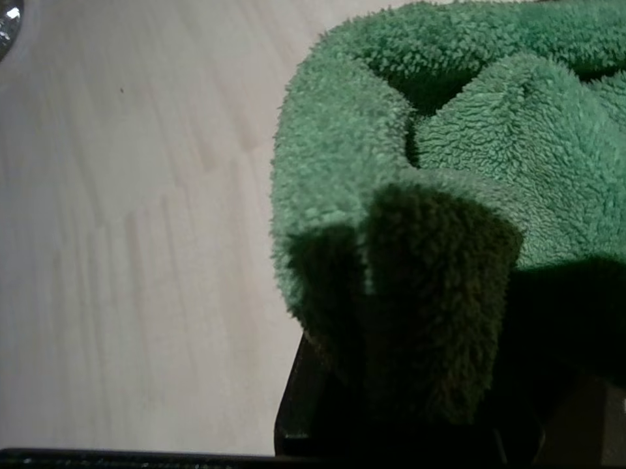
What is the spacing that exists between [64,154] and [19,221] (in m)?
0.043

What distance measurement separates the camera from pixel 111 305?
0.203m

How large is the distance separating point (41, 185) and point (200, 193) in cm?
10.4

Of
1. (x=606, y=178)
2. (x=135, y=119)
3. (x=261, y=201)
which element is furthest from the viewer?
(x=135, y=119)

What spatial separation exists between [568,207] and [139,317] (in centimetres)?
17.5

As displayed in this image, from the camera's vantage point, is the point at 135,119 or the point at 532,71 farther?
the point at 135,119

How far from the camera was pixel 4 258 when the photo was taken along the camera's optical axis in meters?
0.238

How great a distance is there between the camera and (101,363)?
0.651 ft

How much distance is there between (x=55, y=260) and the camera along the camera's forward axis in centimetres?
22.2

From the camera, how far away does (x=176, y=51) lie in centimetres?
21.9

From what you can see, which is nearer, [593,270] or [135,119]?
[593,270]

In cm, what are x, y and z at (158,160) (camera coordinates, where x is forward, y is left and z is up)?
(20.9, 7.3, 3.5)

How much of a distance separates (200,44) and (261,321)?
14.0 cm

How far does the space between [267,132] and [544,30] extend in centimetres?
11.6

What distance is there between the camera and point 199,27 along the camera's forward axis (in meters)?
0.216

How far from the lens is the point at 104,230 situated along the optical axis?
21.4 cm

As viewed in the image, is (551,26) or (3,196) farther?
(3,196)

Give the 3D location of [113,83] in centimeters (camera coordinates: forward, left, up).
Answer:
(23.2, 10.5, 8.0)

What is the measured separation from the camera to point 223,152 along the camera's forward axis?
19.5 cm

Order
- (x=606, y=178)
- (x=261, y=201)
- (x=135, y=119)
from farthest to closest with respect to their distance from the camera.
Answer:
(x=135, y=119) → (x=261, y=201) → (x=606, y=178)

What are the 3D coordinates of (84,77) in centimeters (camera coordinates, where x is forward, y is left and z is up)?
(24.2, 12.5, 8.6)

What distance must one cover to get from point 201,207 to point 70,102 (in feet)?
0.373

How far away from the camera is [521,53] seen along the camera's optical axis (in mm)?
103
